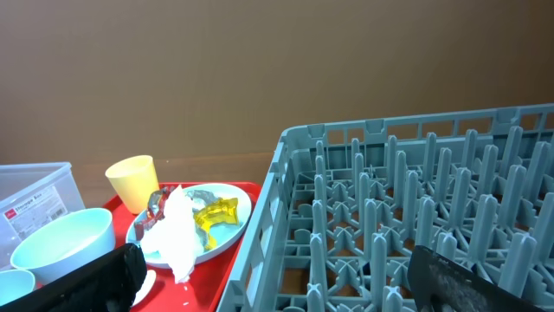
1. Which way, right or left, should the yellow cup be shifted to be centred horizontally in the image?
right
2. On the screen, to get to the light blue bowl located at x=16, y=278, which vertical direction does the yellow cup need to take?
down
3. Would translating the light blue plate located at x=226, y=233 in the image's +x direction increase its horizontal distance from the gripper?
no
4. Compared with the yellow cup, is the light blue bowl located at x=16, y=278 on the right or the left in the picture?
left
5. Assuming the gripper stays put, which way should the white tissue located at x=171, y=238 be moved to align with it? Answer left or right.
right
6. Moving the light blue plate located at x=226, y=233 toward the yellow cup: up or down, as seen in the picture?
up
